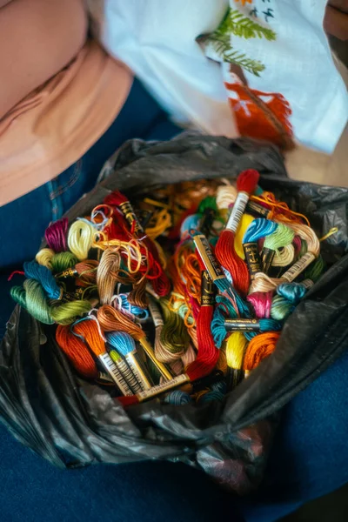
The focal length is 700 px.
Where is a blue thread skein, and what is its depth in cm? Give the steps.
Pixel: (259, 230)
Endpoints: (243, 238), (274, 222)
Size in pixels = √((274 - 243)² + (238 - 222)²) = 35 px
Real size ≈ 4.1 cm
Distance from the camera = focal length × real size / size in pixels = 700 × 4.1 / 35 = 82.0 cm
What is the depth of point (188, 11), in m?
0.85
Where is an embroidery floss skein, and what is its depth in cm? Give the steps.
Pixel: (230, 230)
Endpoints: (236, 289), (244, 170)
Size in pixels = √((244 - 236)² + (289 - 170)²) = 119 px
Real size ≈ 13.9 cm
Distance from the camera = focal length × real size / size in pixels = 700 × 13.9 / 119 = 81.8 cm
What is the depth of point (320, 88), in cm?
84.6
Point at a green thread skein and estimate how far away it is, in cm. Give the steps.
Pixel: (36, 302)
Endpoints: (27, 279), (46, 324)
Size in pixels = √((46 - 27)² + (324 - 279)²) = 49 px
Real size ≈ 5.3 cm
Distance from the camera = focal length × real size / size in pixels = 700 × 5.3 / 49 = 75.7 cm
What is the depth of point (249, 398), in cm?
72.7
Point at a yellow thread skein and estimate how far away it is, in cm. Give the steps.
Pixel: (241, 234)
Endpoints: (237, 254), (246, 214)
Size in pixels = √((246 - 237)² + (254 - 214)²) = 41 px
Real size ≈ 4.9 cm
Distance from the camera = focal length × real size / size in pixels = 700 × 4.9 / 41 = 83.7 cm
